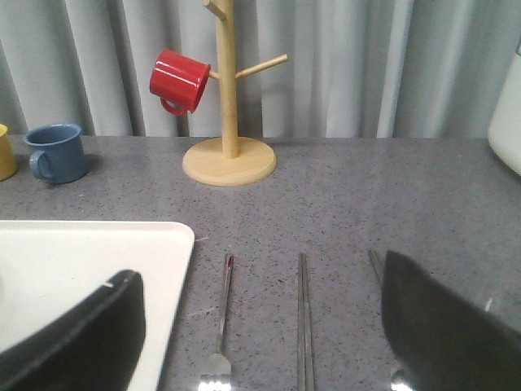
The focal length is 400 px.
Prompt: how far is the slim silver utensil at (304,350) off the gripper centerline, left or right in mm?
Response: Right by 36 mm

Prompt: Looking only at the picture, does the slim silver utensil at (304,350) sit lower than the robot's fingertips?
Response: Yes

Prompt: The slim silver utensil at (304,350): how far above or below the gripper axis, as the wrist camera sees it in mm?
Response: Down by 186 mm

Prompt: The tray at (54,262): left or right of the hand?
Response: Left

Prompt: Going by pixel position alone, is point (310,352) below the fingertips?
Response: Yes

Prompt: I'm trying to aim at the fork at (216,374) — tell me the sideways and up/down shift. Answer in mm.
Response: Left by 39 mm; down by 191 mm

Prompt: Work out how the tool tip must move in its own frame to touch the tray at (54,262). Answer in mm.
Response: Left by 229 mm; down by 164 mm; forward by 288 mm

